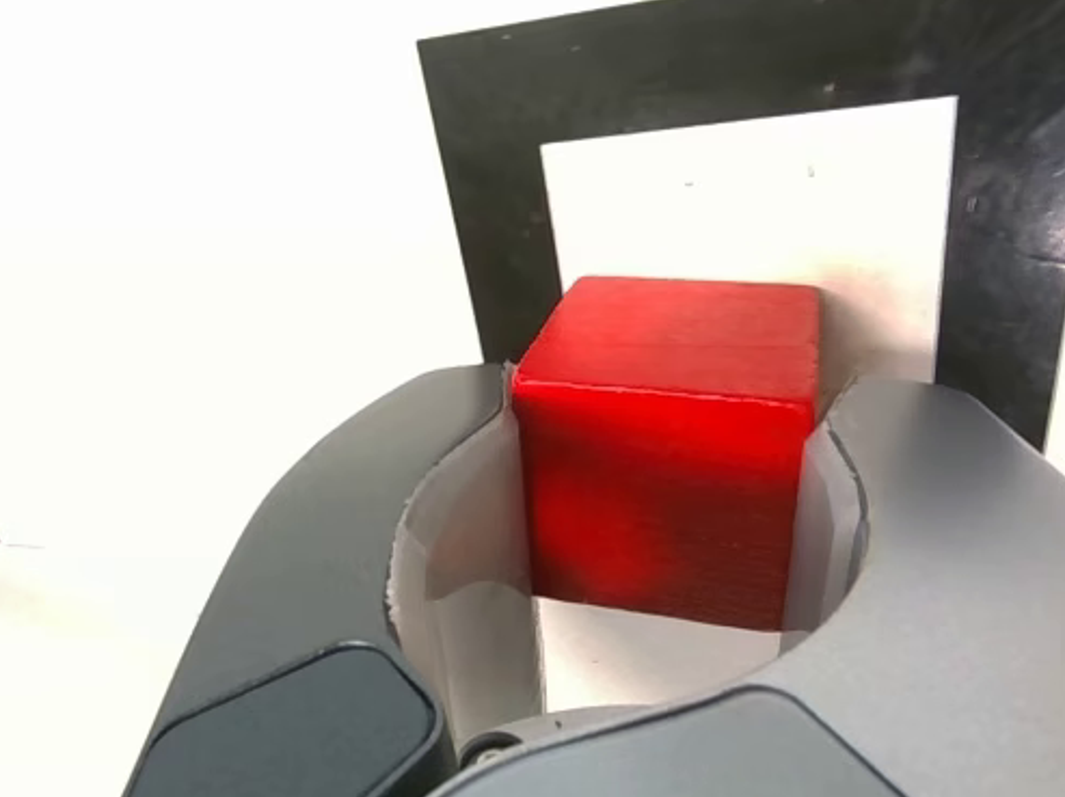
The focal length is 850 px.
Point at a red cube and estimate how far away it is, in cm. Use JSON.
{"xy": [666, 394], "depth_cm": 10.6}
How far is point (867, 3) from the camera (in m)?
0.11
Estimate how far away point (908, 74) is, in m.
0.12
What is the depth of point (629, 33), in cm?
12.5
